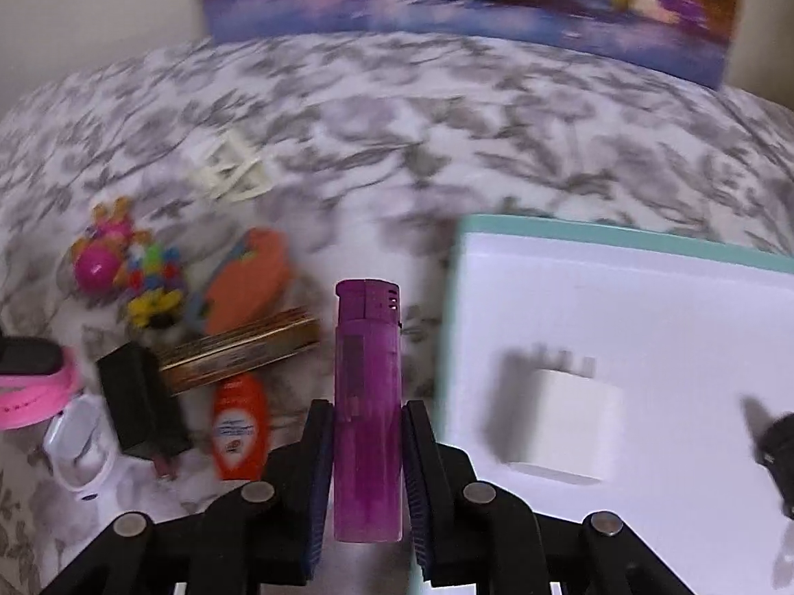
In the comparison between the tray at (714, 339) and the purple lighter at (367, 327), the closer to the camera is the purple lighter.
The photo places the white charger block at (569, 417) at a depth of 6 inches.
